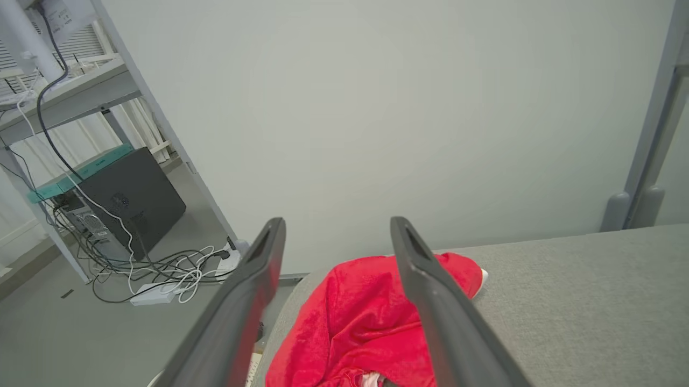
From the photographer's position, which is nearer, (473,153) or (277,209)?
(473,153)

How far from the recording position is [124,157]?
1.113 meters

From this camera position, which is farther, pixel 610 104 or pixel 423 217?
pixel 423 217

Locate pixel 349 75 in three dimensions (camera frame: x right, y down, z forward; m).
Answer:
(0.011, -0.216, 0.512)

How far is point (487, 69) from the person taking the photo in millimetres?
468

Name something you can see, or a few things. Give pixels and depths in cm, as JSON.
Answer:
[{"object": "dark computer tower", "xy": [128, 198], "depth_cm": 115.8}, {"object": "plain pale wall", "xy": [377, 108], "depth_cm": 53.8}]

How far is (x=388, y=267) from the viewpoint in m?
0.272

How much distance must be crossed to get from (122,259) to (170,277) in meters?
0.289

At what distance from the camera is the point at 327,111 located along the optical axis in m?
0.557

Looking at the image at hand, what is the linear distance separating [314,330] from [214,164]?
55.3 centimetres

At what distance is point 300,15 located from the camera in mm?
469

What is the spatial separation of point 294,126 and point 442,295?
55.8cm

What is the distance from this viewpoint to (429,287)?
73 millimetres

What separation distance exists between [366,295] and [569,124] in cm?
51.2

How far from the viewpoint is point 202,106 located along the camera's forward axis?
0.589m

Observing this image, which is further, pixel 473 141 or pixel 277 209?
pixel 277 209

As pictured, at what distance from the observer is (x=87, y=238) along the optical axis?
3.821 ft

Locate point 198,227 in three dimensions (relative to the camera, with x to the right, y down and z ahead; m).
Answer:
(-0.805, 0.222, 1.472)
